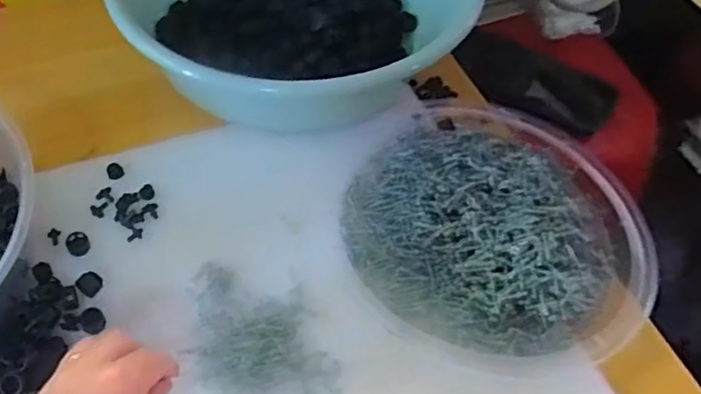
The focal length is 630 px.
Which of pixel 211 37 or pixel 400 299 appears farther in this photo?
pixel 211 37

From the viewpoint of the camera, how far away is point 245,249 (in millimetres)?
490

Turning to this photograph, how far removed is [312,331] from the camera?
1.508 feet

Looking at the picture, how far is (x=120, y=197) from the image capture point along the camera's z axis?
0.495 meters

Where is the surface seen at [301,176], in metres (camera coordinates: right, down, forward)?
(-0.043, -0.016, 0.530)

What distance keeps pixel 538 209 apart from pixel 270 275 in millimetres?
203

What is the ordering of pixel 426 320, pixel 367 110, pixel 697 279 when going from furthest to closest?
pixel 697 279, pixel 367 110, pixel 426 320

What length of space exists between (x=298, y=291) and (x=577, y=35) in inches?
18.18

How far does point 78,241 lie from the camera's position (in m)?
0.462

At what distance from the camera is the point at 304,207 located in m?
0.515

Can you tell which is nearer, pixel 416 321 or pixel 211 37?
pixel 416 321

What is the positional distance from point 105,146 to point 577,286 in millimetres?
393

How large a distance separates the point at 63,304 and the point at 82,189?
0.354ft

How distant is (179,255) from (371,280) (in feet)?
0.485

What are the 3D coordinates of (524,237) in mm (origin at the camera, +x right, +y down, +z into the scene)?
(119, 30, 484)

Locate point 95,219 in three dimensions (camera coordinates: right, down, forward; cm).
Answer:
(-20.5, 1.8, 48.1)

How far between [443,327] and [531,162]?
0.154 m

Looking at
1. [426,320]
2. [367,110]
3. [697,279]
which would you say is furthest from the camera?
[697,279]

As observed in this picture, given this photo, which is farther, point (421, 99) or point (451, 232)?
point (421, 99)

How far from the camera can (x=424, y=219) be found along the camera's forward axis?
0.499m

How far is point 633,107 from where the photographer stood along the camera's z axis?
716mm

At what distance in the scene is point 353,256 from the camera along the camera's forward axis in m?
0.493

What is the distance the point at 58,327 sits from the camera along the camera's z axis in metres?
0.417
